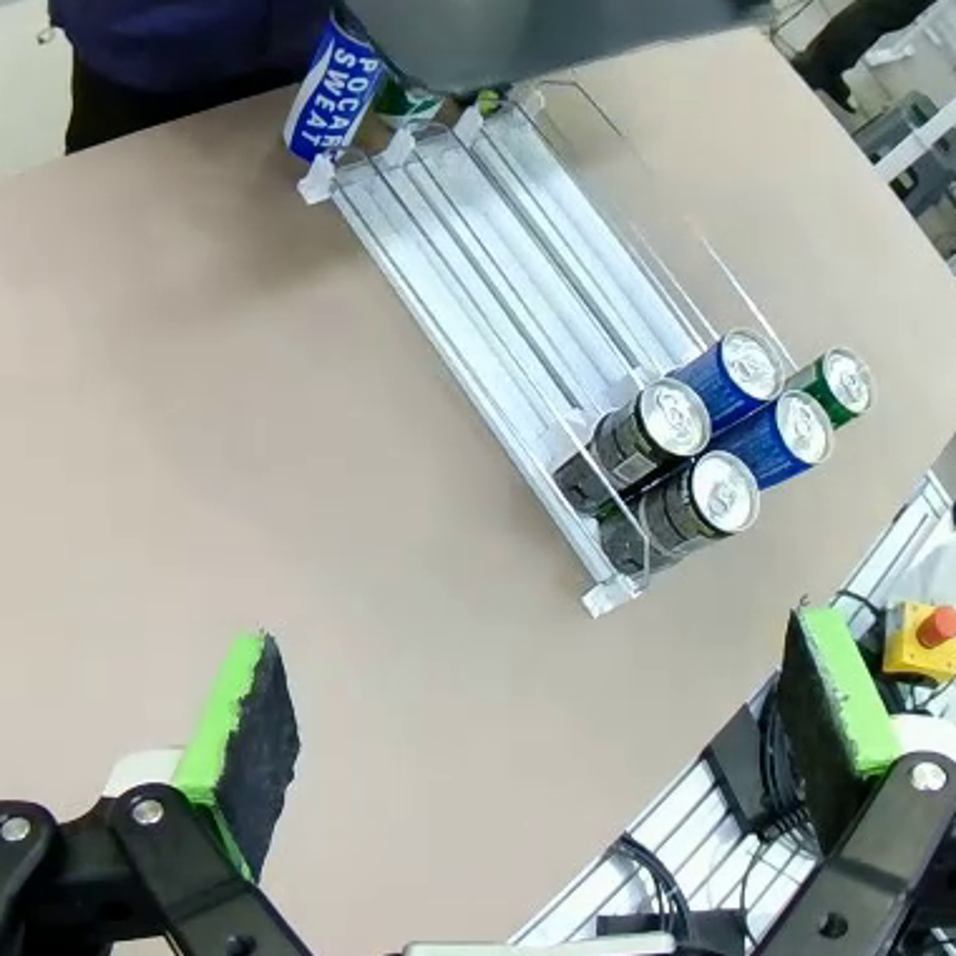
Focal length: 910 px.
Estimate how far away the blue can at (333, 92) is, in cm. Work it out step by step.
Physical span ≈ 4.7 cm
Endpoints: (305, 80), (365, 106)
Apparent span = √((365 − 305)² + (106 − 80)²) = 65 px
Depth = focal length × physical span / apparent span = 910 × 4.7 / 65 = 65.8 cm
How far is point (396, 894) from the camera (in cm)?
47.8
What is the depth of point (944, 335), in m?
0.948
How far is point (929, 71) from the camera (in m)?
3.150
